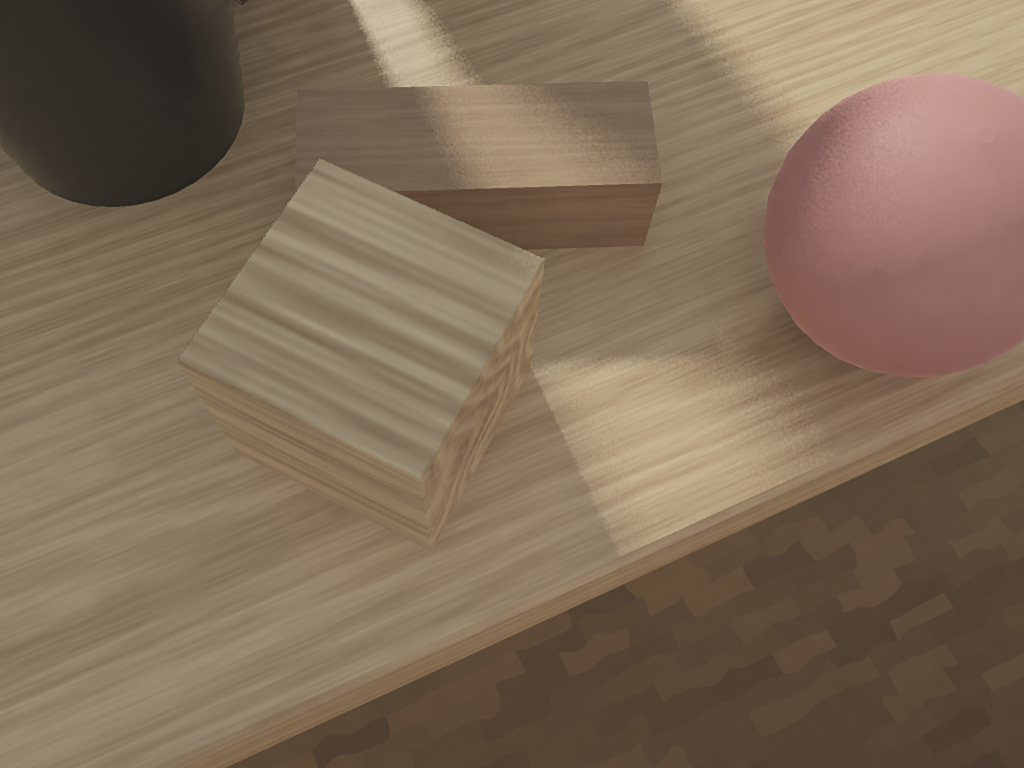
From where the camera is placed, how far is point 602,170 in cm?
23.5

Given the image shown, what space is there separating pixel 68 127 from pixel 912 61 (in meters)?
0.226

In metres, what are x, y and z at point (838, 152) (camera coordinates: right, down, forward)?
(0.067, -0.048, 0.206)

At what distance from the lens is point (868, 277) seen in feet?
0.661

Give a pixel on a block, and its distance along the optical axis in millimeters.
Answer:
(499, 155), 236 millimeters

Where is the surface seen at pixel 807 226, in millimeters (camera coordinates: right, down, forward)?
(62, -33, 209)

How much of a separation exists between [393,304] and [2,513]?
107 mm

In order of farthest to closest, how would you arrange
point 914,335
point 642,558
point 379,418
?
point 642,558 > point 914,335 > point 379,418

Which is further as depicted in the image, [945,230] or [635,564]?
[635,564]

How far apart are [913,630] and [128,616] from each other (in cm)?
103.1

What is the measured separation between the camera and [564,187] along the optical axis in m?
0.233

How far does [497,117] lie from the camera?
240 mm

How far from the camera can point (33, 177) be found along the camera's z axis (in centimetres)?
25.5

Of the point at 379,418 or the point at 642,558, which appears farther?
the point at 642,558

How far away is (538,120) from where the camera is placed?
0.788 feet

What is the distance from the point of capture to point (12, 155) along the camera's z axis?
24.5 cm

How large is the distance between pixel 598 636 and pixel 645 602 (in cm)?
6.4

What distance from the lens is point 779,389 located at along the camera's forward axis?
0.803 feet
